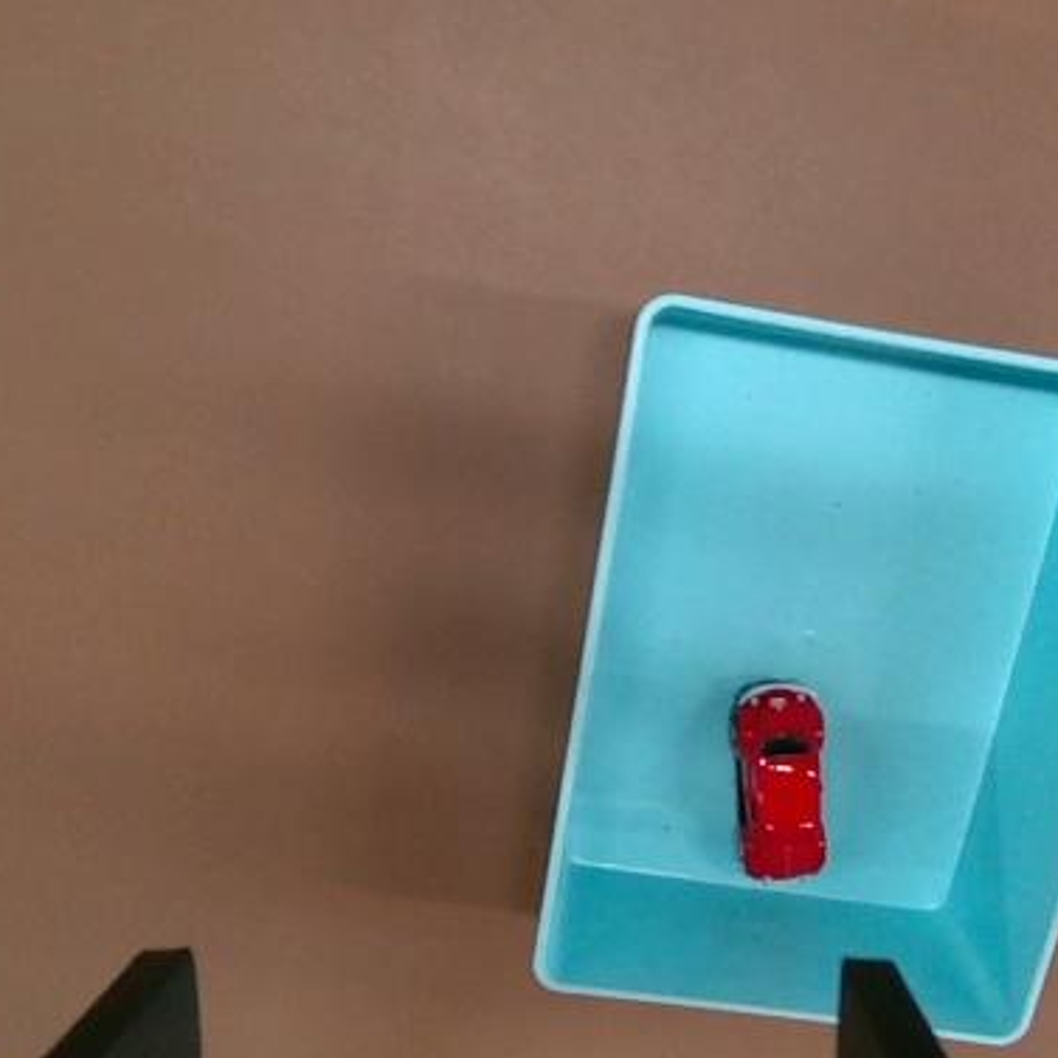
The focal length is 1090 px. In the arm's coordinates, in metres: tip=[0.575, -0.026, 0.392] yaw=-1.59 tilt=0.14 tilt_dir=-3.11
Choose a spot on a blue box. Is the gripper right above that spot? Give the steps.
Blue box: pixel (921, 530)
Where the gripper would land: (564, 510)
Error right in the image ≈ 0.181 m
Error up in the image ≈ -0.013 m
Image right, in the arm's axes = (cos(yaw), sin(yaw)) = (cos(-1.59), sin(-1.59)) = (-0.019, -1.000)
Image up, in the arm's axes = (-sin(yaw), cos(yaw)) = (1.000, -0.019)
Move = error right × image right + error up × image up = 0.181 × (-0.019, -1.000) + (-0.013) × (1.000, -0.019) = (-0.016, -0.181) m
New position = tip + move = (0.575, -0.026) + (-0.016, -0.181) = (0.559, -0.207) m
Length of the move = √((-0.016)² + (-0.181)²) = 0.182 m
Lined up (within 0.02 m)? 0.182 ≥ 0.02, so no
